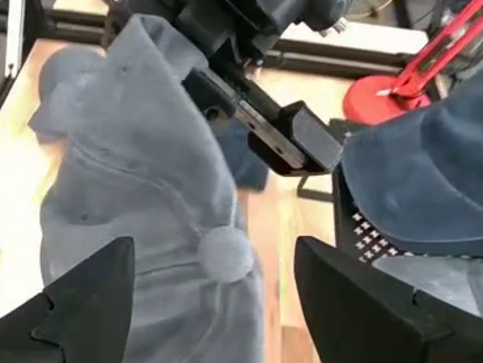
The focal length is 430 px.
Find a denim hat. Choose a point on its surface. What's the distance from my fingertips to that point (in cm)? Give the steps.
Where the fingertips would meet: pixel (221, 252), depth ~ 10.9 cm
Denim hat: pixel (467, 173), depth ~ 37.0 cm
Forward = object depth - fingertip depth = 37.0 - 10.9 = 26.1 cm
Right of the fingertips ~ 24.1 cm
Down from the fingertips ~ -2.4 cm
Total distance = sqrt(forward**2 + right**2 + down**2) = sqrt(26.1**2 + 24.1**2 + (-2.4)**2) = 35.6 cm
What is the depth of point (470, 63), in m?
2.11
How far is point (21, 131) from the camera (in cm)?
65.9
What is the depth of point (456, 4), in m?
1.86
